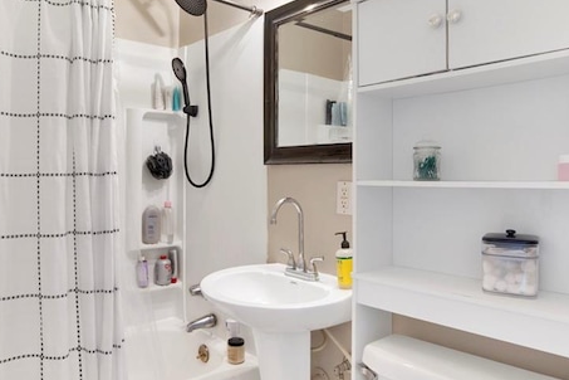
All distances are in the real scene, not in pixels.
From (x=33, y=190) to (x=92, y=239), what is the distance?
20 cm

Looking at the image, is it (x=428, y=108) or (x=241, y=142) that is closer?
(x=428, y=108)

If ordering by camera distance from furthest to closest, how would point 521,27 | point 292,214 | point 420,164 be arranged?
point 292,214, point 420,164, point 521,27

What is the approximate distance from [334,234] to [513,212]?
26.1 inches

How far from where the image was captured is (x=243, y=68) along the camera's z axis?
7.13 feet

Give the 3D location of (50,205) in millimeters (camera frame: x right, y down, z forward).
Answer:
(-618, 42, 1170)

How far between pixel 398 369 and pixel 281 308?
367 millimetres

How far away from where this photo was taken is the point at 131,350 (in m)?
1.53

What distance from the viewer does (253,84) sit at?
83.5 inches

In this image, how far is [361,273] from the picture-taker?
1.41m

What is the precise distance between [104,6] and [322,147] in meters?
0.91

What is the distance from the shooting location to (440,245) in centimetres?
143

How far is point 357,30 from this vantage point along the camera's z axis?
140 cm

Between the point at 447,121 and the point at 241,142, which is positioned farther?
the point at 241,142

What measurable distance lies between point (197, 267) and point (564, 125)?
1825 mm

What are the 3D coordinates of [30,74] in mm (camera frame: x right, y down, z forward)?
(-668, -303, 1160)

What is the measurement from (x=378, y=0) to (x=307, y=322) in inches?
39.2

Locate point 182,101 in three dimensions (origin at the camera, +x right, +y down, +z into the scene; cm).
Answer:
(-56, -49, 247)

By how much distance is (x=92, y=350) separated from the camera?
124 cm

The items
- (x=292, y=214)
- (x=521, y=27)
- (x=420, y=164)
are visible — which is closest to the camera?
(x=521, y=27)

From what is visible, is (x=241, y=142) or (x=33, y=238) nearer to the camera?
(x=33, y=238)

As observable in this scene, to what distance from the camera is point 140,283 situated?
2.07 m

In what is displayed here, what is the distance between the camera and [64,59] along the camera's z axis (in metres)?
1.19
